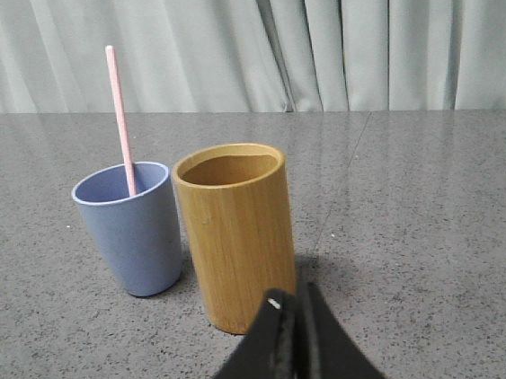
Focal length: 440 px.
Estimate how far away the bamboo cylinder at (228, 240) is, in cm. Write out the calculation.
True size: about 7.6 cm
Opposite edges: (191, 249), (291, 225)
Size in pixels = sqrt((291 - 191)^2 + (249 - 225)^2) = 103 px
Depth = focal length * true size / size in pixels = 440 * 7.6 / 103 = 32.5 cm
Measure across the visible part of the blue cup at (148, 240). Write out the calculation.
True size: about 12.0 cm
Opposite edges: (112, 167), (171, 285)
Size in pixels = sqrt((171 - 112)^2 + (285 - 167)^2) = 132 px
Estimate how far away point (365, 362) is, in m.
0.078
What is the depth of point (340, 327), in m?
0.091
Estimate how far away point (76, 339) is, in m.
0.364
